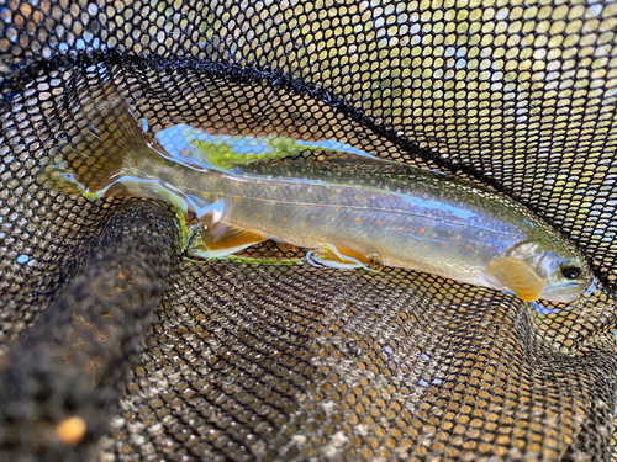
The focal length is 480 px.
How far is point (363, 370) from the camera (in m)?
0.161
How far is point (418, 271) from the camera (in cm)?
22.0
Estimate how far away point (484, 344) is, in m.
0.182
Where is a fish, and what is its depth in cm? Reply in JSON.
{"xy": [325, 203], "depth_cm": 20.7}
